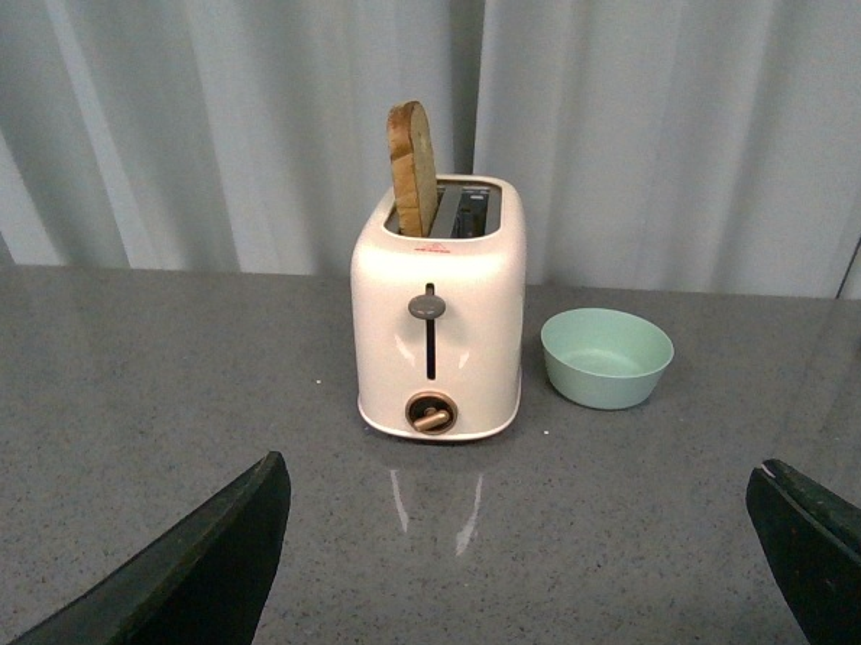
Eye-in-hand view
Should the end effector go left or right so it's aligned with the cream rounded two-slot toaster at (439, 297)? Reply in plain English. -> With respect to the fingers, the cream rounded two-slot toaster at (439, 297) is located on the left.
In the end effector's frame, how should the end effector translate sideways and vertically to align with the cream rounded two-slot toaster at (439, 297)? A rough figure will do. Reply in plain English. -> The in-plane displacement from the gripper axis to the cream rounded two-slot toaster at (439, 297) amounts to 2 cm to the left and 9 cm down.
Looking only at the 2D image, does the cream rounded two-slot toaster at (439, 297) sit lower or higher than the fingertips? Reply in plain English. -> The cream rounded two-slot toaster at (439, 297) is higher in the 2D image.
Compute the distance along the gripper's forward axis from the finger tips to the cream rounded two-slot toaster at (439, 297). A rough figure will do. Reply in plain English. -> Along where the gripper points, the separation between its tips and the cream rounded two-slot toaster at (439, 297) is 27 cm.
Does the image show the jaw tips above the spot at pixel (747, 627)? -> Yes.
